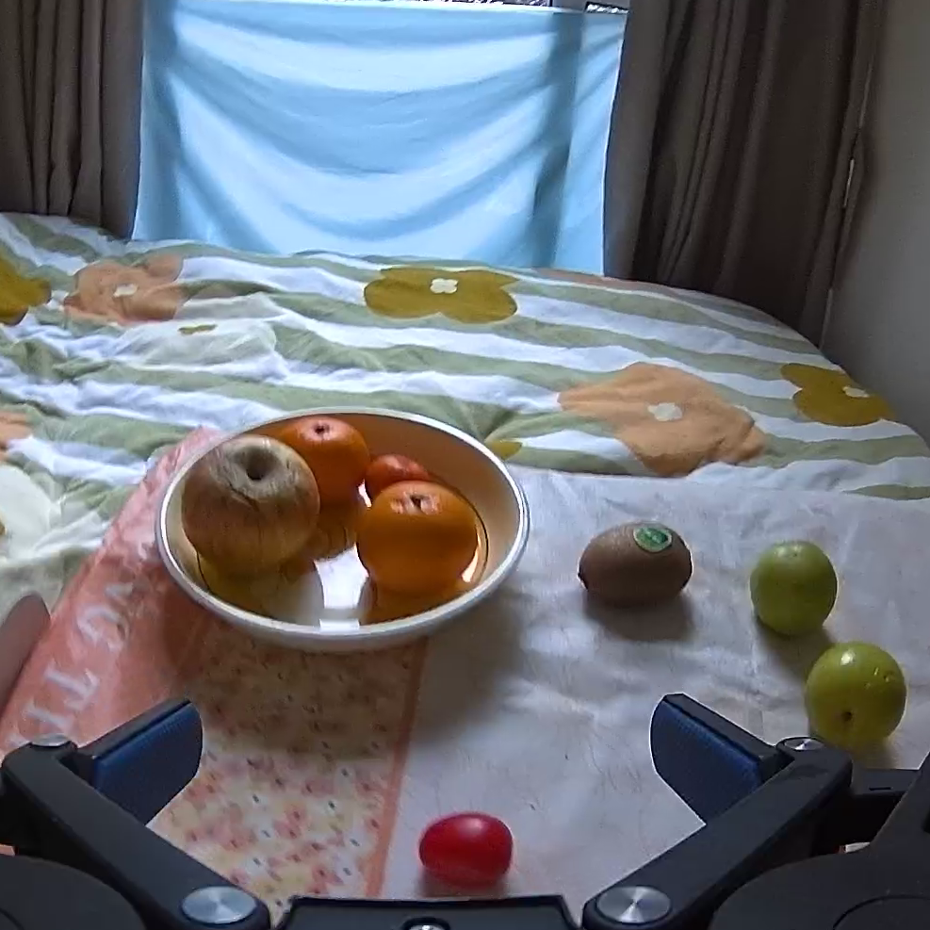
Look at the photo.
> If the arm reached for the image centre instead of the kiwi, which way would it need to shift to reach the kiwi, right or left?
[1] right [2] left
[1] right
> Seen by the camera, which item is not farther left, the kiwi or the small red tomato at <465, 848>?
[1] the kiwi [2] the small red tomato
[1] the kiwi
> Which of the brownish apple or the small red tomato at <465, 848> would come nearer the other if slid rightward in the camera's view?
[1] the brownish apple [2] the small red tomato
[1] the brownish apple
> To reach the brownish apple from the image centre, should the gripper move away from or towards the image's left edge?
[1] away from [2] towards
[2] towards
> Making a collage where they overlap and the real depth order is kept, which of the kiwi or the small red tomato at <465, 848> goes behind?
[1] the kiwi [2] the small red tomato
[1] the kiwi
